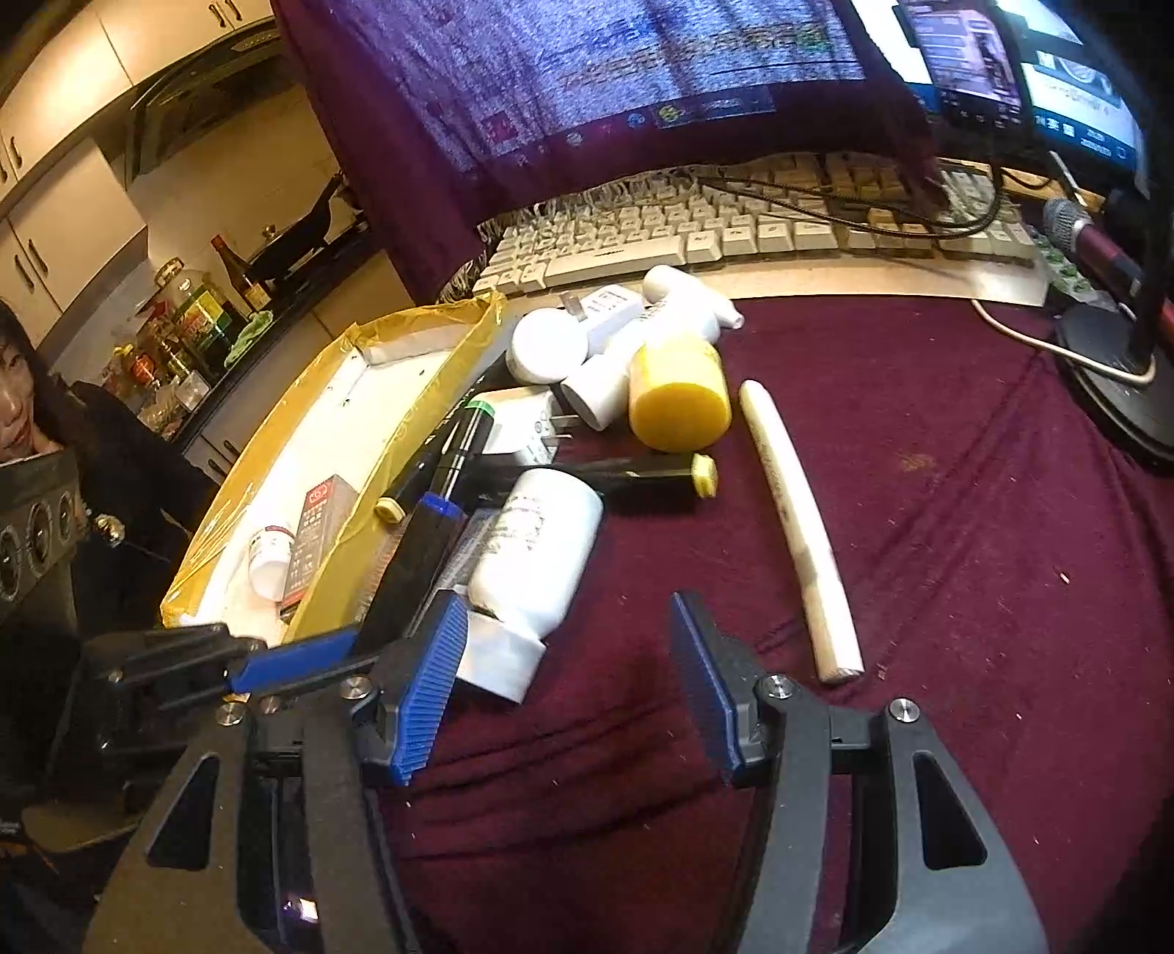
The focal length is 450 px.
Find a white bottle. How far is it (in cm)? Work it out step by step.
Position in the image: (527, 574)
Edges: (505, 624), (571, 475)
Apparent span = sqrt((571 - 505)^2 + (624 - 475)^2) = 163 px
Actual span ≈ 5.5 cm
Depth = focal length * actual span / apparent span = 450 * 5.5 / 163 = 15.2 cm
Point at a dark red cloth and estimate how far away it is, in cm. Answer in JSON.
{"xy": [902, 379], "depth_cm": 15.2}
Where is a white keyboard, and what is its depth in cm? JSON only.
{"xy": [625, 227], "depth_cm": 29.3}
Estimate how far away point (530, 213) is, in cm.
35.1
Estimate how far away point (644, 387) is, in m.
0.164
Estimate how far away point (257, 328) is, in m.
0.834
